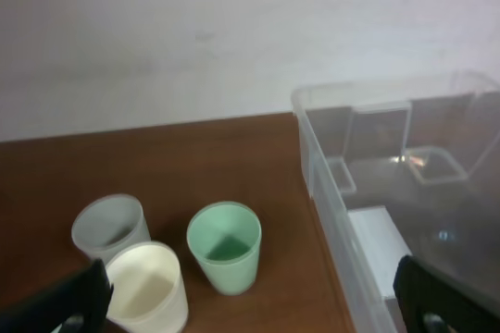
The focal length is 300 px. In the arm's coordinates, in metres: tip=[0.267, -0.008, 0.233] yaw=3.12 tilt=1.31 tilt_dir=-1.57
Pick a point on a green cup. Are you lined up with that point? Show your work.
Green cup: at (224, 226)
Going straight down, the gripper lands: below the picture
Offset right in the picture ≈ -0.051 m
Offset up in the picture ≈ 0.174 m
Picture right, in the arm's axes = (cos(yaw), sin(yaw)) = (cos(3.12), sin(3.12)) = (-1.000, 0.022)
Picture up, in the arm's axes = (-sin(yaw), cos(yaw)) = (-0.022, -1.000)
Move = offset right * picture right + offset up * picture up = -0.051 * (-1.000, 0.022) + 0.174 * (-0.022, -1.000) = (0.047, -0.175) m
New position = tip + move = (0.267, -0.008) + (0.047, -0.175) = (0.314, -0.183) m
Length of the move = sqrt(0.047^2 + (-0.175)^2) = 0.181 m
Lined up (within 0.02 m)? 0.181 >= 0.02, so no
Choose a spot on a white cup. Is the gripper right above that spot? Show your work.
White cup: at (138, 266)
Going straight down, the gripper lands: below the picture
Offset right in the picture ≈ -0.136 m
Offset up in the picture ≈ 0.118 m
Picture right, in the arm's axes = (cos(yaw), sin(yaw)) = (cos(3.12), sin(3.12)) = (-1.000, 0.022)
Picture up, in the arm's axes = (-sin(yaw), cos(yaw)) = (-0.022, -1.000)
Move = offset right * picture right + offset up * picture up = -0.136 * (-1.000, 0.022) + 0.118 * (-0.022, -1.000) = (0.133, -0.121) m
New position = tip + move = (0.267, -0.008) + (0.133, -0.121) = (0.400, -0.129) m
Length of the move = sqrt(0.133^2 + (-0.121)^2) = 0.180 m
Lined up (within 0.02 m)? 0.180 >= 0.02, so no
